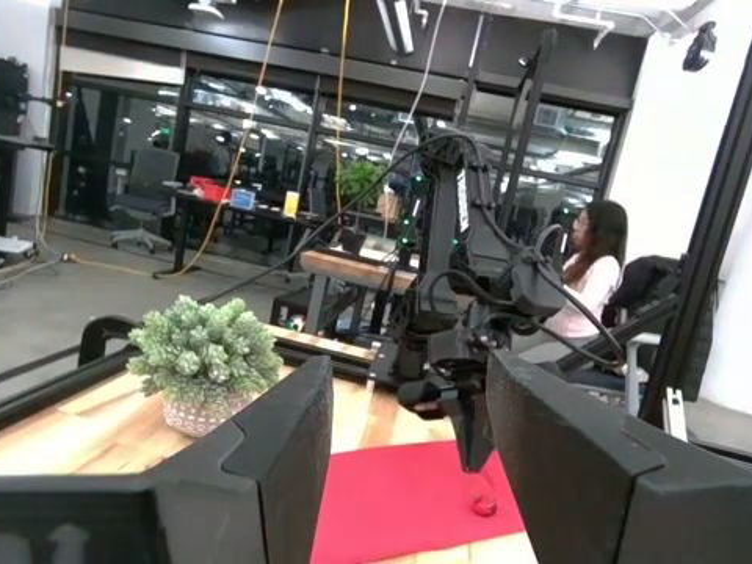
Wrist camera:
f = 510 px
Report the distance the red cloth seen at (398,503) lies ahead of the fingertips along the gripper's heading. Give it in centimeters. about 28.7 centimeters
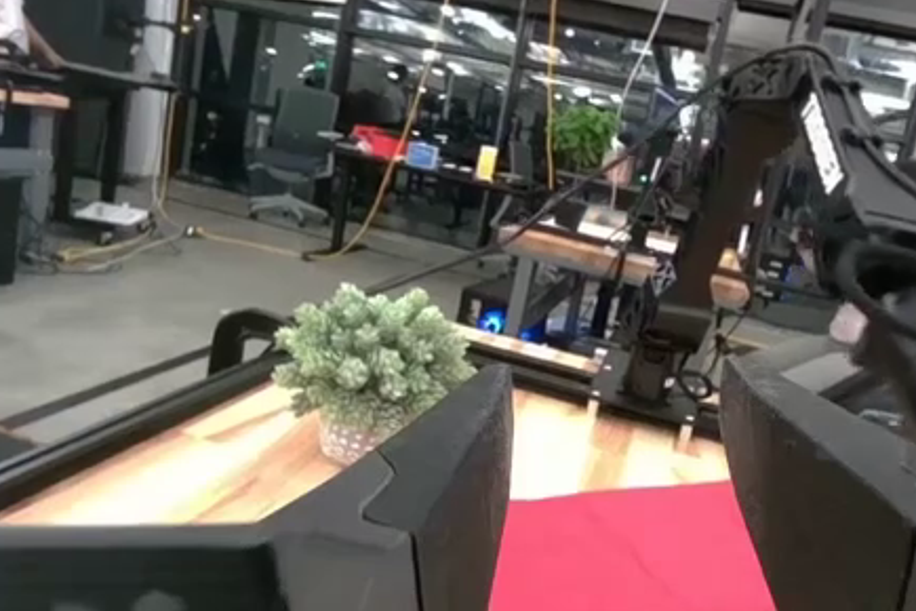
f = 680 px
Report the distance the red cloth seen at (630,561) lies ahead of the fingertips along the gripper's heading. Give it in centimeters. about 29.3 centimeters
